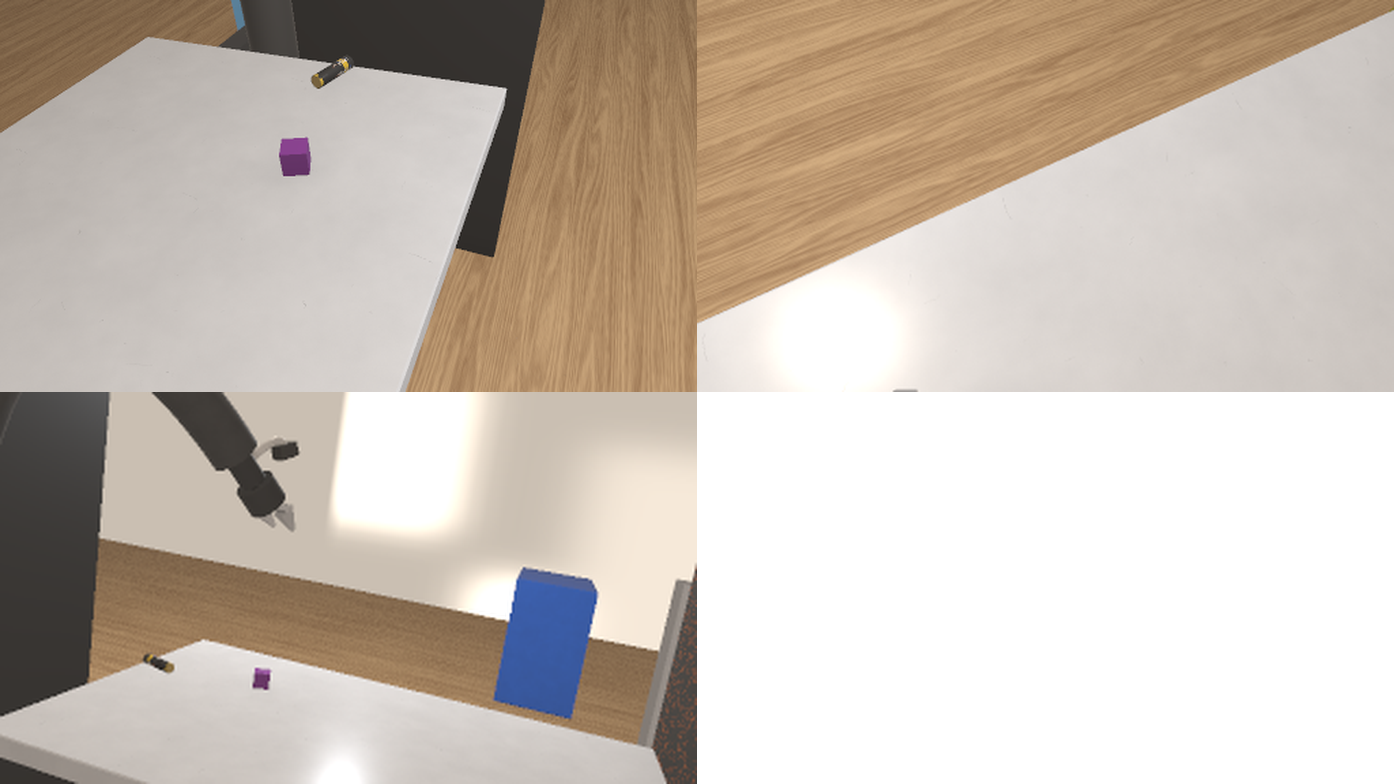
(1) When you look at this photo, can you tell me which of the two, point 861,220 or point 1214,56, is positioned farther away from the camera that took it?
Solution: point 1214,56
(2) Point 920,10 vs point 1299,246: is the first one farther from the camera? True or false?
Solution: true
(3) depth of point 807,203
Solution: 1104 mm
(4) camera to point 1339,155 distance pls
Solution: 469 mm
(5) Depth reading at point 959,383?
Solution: 367 mm
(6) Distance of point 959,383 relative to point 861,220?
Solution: 798 mm
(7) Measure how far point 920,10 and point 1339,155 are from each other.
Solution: 1137 mm
